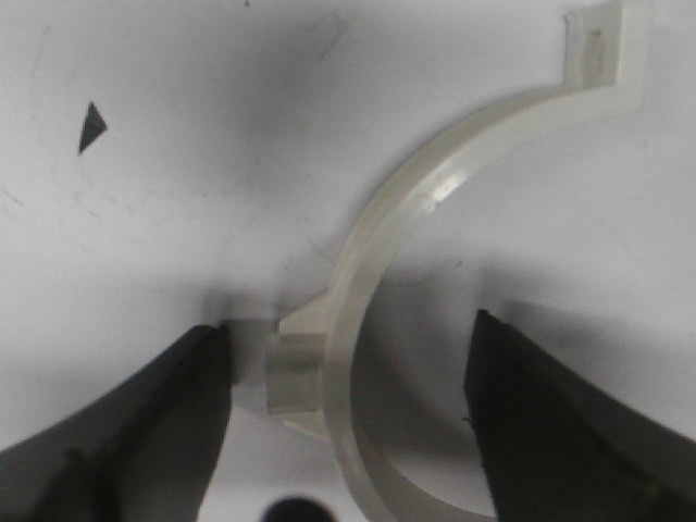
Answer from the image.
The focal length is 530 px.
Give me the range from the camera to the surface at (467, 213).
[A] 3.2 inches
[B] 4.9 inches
B
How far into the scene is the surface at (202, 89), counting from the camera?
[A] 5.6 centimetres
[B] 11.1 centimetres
B
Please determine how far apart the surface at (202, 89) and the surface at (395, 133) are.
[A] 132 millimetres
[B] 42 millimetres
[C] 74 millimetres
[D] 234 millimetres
B
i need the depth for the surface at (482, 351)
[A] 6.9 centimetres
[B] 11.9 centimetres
B
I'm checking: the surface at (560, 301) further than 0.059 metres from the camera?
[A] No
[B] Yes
B
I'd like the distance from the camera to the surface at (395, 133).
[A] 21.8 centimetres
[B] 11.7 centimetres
B
